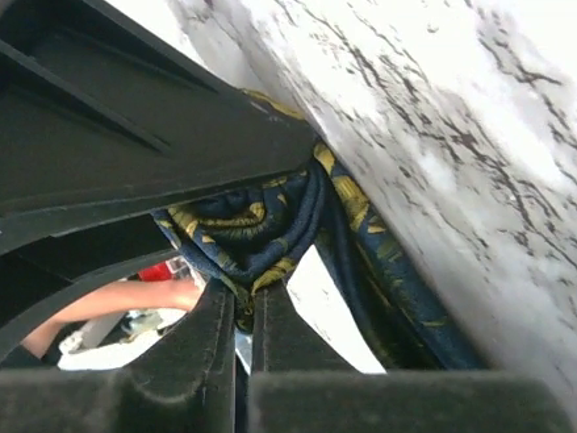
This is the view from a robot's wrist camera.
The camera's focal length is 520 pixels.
From the viewpoint of this shot, is the point at (392,141) under 0.2 m away?
yes
Quick one: depth of the point at (501,286)?
around 0.099 m
Is the point at (7,136) more remote from the camera than the point at (548,354)?
yes
What is the direct line distance between the point at (392,141) and the point at (274,155)?
around 0.034 m
Let me know the depth of the point at (318,51).
around 0.116 m
